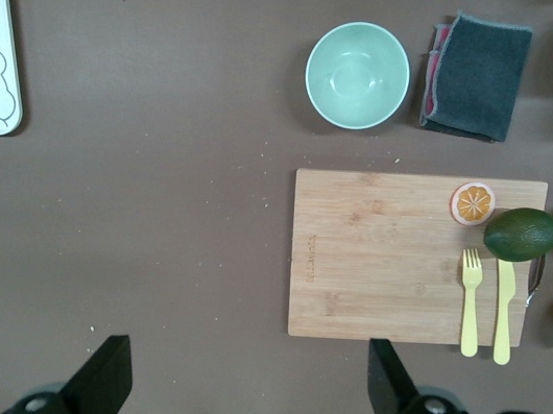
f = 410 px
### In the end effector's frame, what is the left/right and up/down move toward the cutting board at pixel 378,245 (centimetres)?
right: 14.6 centimetres and down: 4.4 centimetres

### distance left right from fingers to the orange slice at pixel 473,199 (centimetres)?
right: 26.4 centimetres

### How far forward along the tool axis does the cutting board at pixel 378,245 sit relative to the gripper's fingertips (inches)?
~14.7 inches

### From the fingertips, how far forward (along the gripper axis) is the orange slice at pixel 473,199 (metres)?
~0.359 metres

